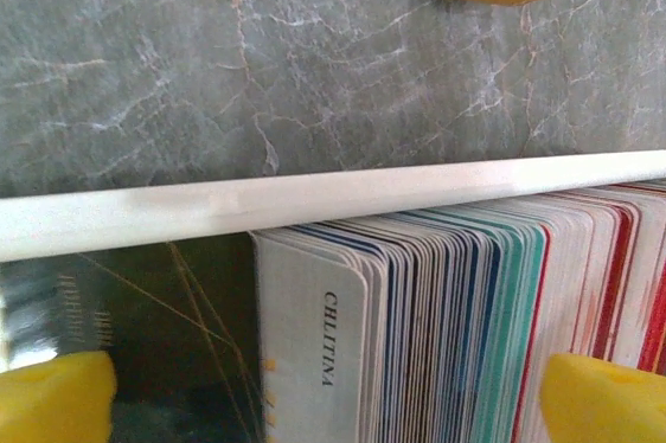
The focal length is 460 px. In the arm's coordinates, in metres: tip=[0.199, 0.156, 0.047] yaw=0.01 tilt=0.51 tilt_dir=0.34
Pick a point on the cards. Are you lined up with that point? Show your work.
Cards: pixel (440, 335)
Spot straight below the gripper: (328, 375)
Gap right in the image ≈ 0.014 m
Gap up in the image ≈ 0.014 m
Image right, in the arm's axes = (cos(yaw), sin(yaw)) = (cos(0.01), sin(0.01)) = (1.000, 0.010)
Image up, in the arm's axes = (-sin(yaw), cos(yaw)) = (-0.010, 1.000)
Move = gap right * image right + gap up * image up = 0.014 * (1.000, 0.010) + 0.014 * (-0.010, 1.000) = (0.014, 0.014) m
Target = tip + move = (0.199, 0.156) + (0.014, 0.014) = (0.213, 0.170) m
Length of the move = sqrt(0.014^2 + 0.014^2) = 0.01980 m
Lined up (within 0.02 m)? 0.01980 < 0.02, so yes
